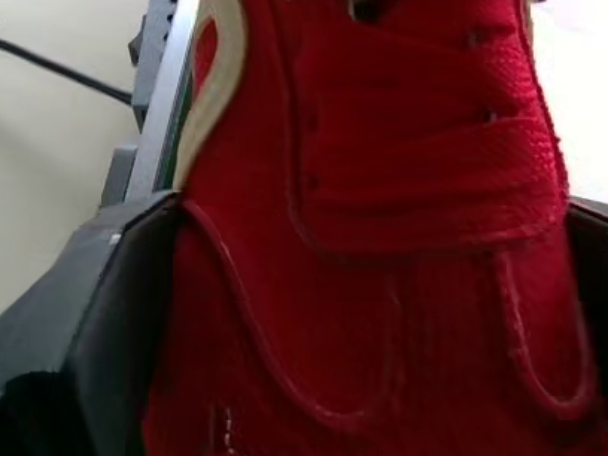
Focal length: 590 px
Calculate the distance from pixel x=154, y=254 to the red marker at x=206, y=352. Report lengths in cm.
Not in this picture.
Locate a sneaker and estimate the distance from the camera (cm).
x=376, y=228, 7.7cm
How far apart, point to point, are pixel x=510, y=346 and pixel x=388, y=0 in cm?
4.8
